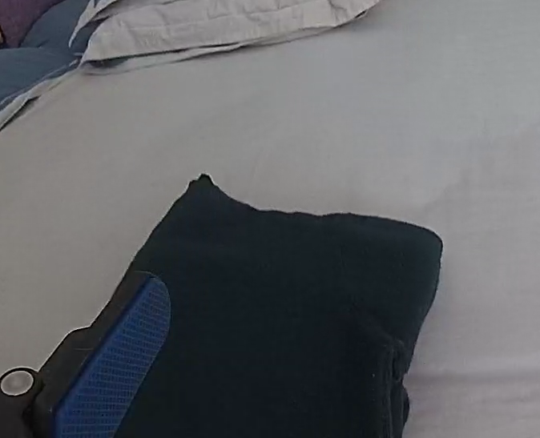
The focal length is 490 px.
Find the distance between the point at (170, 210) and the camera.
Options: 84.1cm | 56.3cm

56.3cm

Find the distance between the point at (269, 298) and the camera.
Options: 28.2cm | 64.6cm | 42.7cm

42.7cm

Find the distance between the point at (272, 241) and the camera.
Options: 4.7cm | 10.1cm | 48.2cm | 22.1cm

48.2cm

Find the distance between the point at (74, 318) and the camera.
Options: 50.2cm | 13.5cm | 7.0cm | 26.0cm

50.2cm

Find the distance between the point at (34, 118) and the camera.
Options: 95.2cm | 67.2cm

95.2cm

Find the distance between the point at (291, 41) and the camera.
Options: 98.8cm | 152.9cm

98.8cm

